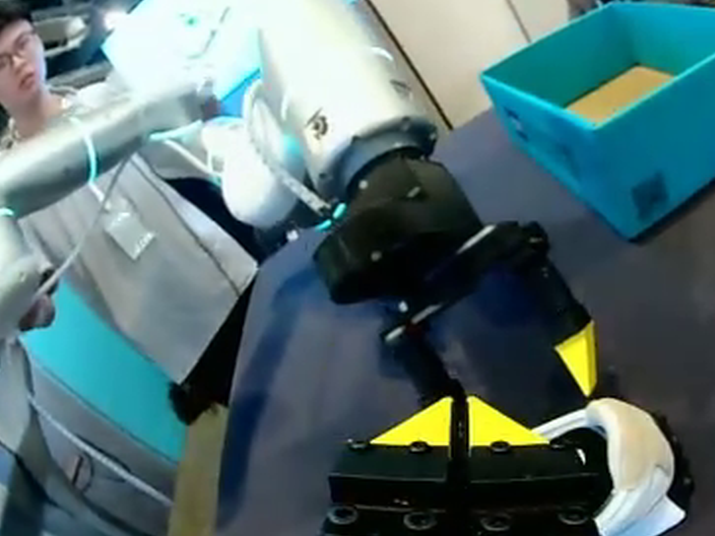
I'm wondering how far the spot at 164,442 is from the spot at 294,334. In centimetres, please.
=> ~222.8 centimetres
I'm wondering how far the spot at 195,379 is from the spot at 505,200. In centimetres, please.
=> ~82.6 centimetres
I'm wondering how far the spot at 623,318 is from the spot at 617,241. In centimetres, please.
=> ~10.4 centimetres
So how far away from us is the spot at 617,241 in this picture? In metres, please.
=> Close to 0.376 metres.
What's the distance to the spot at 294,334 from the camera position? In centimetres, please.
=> Estimated at 69.6 centimetres.
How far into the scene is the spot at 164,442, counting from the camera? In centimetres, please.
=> 230.4 centimetres.
